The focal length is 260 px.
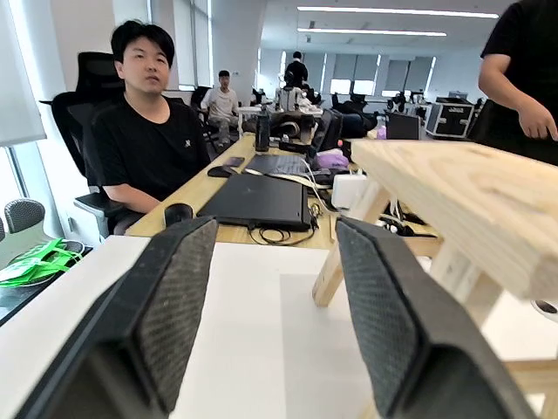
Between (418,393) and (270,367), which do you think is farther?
(270,367)

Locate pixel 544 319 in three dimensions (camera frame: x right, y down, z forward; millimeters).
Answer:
(372, 144, 363)

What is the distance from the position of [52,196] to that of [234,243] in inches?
58.33

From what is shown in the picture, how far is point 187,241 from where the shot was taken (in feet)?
0.24

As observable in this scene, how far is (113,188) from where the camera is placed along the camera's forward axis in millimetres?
946

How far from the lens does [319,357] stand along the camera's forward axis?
0.30m

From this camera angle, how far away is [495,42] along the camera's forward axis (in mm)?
1079

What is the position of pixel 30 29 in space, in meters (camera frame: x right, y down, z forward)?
(-1.043, -0.789, 1.074)

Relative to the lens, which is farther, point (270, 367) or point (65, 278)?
point (65, 278)

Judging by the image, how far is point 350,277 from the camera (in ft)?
0.28

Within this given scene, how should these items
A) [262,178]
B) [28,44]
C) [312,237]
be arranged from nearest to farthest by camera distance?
[312,237] < [262,178] < [28,44]

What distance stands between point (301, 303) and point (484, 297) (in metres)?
0.26

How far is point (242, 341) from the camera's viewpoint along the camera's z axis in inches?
12.28

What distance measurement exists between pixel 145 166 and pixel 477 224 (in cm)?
105.1

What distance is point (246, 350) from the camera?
0.991 ft

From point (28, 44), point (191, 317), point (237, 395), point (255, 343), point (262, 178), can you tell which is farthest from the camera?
point (28, 44)

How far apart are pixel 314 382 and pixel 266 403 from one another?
0.05 m

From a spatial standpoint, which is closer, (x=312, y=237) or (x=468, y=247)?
(x=468, y=247)

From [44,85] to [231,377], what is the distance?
4.993 ft

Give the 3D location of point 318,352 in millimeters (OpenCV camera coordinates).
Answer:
(48, 156, 303)

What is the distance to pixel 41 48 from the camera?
3.598 ft

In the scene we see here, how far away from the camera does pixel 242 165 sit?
1.10 m

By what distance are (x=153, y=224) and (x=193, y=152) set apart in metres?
0.64
